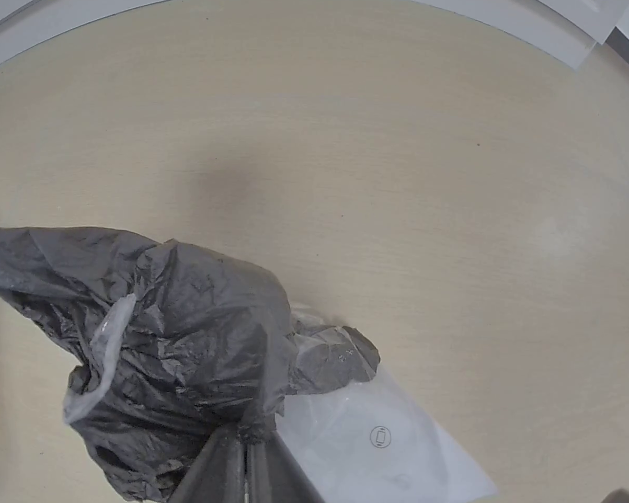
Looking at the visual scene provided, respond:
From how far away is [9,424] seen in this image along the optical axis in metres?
0.101

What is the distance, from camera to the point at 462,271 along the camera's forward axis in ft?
0.626

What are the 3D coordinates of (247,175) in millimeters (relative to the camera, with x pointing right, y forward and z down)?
(-48, 197, -58)

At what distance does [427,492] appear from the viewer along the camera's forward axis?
13.4cm

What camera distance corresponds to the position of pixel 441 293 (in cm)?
18.3

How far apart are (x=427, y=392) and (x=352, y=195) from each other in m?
0.141

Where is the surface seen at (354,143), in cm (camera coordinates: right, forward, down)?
(3.4, 21.7, -8.5)

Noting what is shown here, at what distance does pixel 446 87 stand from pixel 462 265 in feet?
0.630

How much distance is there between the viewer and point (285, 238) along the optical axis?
0.183 metres

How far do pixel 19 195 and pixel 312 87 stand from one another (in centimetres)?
31.5

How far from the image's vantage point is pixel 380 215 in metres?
0.197

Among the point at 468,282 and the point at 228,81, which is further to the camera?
the point at 228,81

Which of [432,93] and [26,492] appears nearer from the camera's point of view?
[26,492]

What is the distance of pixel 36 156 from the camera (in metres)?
0.187

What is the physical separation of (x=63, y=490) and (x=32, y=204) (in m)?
0.264

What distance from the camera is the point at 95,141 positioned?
0.197 m

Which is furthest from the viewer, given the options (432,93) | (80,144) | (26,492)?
(432,93)

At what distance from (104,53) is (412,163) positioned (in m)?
0.396

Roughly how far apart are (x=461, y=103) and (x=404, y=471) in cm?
31.5

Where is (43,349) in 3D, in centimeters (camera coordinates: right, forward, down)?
(-20.5, 13.1, 7.2)

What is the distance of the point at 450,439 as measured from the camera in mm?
150

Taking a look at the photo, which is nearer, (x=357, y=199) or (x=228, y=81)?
(x=357, y=199)

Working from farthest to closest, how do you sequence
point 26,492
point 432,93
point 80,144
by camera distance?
point 432,93 → point 80,144 → point 26,492
